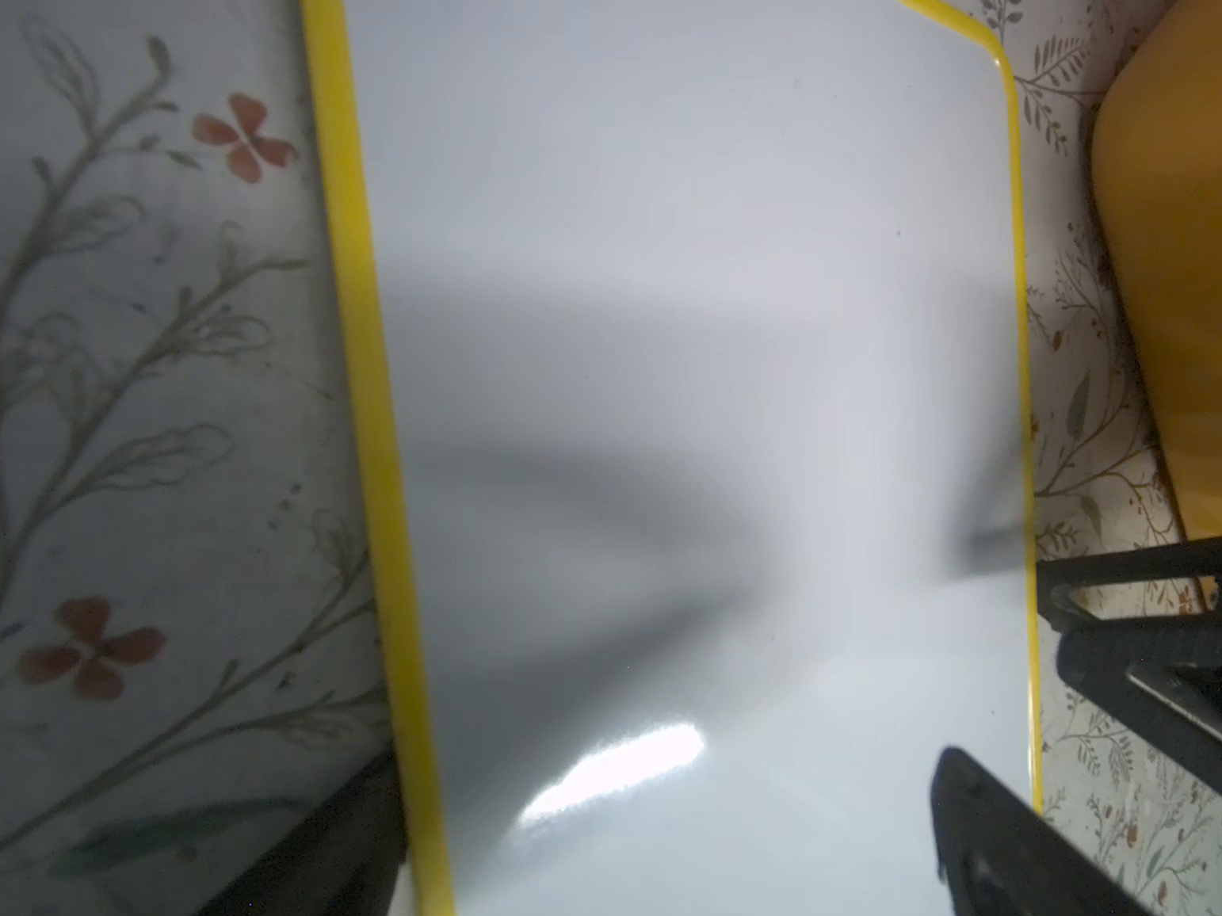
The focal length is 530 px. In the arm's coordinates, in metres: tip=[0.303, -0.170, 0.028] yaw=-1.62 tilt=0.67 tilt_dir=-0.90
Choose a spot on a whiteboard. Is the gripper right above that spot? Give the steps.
Whiteboard: pixel (674, 219)
Spot straight below the gripper: (607, 717)
Offset right in the image ≈ 0.015 m
Offset up in the image ≈ 0.101 m
Image right, in the arm's axes = (cos(yaw), sin(yaw)) = (cos(-1.62), sin(-1.62)) = (-0.049, -0.999)
Image up, in the arm's axes = (-sin(yaw), cos(yaw)) = (0.999, -0.049)
Move = offset right × image right + offset up × image up = 0.015 × (-0.049, -0.999) + 0.101 × (0.999, -0.049) = (0.100, -0.020) m
New position = tip + move = (0.303, -0.170) + (0.100, -0.020) = (0.403, -0.190) m
Length of the move = √(0.100² + (-0.020)²) = 0.102 m
Lined up (within 0.02 m)? 0.102 ≥ 0.02, so no
